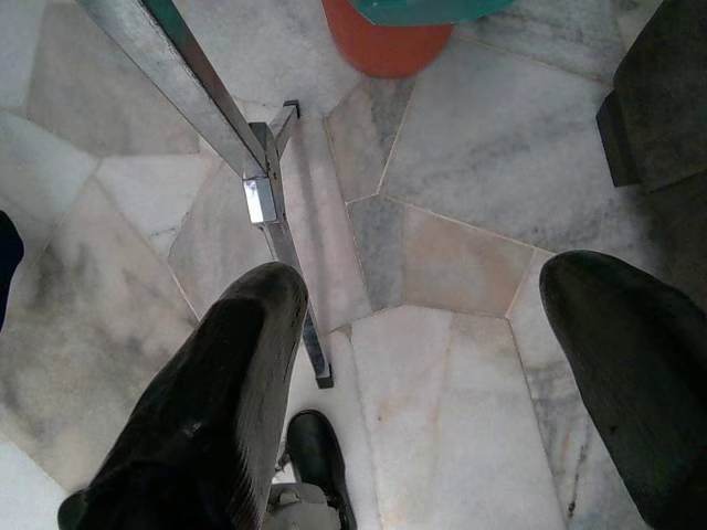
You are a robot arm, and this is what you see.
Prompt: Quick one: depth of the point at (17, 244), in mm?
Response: 600 mm

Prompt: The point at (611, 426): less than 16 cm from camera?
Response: yes

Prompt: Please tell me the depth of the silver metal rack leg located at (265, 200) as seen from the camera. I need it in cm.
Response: 33.6 cm

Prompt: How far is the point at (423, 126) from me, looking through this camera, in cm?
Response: 67.6 cm

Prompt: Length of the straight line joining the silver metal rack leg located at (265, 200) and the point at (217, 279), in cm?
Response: 35.8 cm

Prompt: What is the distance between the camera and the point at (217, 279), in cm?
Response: 65.8 cm

